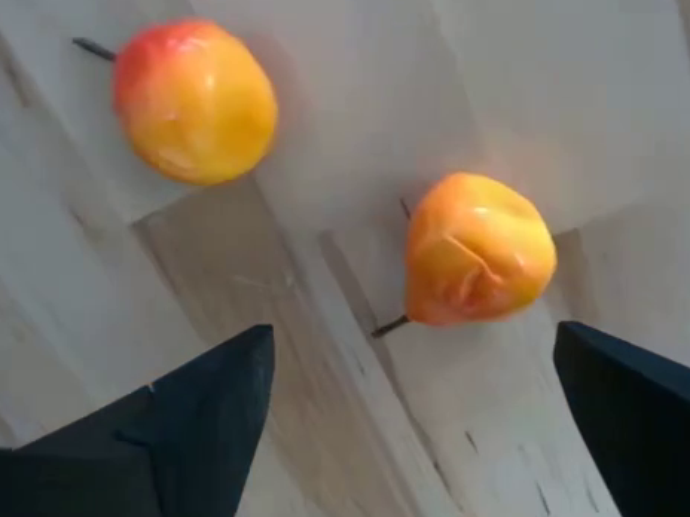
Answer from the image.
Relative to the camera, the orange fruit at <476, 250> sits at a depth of 86 millimetres.
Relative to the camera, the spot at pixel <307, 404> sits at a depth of 140 millimetres.
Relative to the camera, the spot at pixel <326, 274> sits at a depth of 124 millimetres.
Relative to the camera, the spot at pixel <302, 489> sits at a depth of 152 millimetres.
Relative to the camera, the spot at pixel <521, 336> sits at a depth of 122 millimetres.
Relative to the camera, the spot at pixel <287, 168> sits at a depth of 115 millimetres.
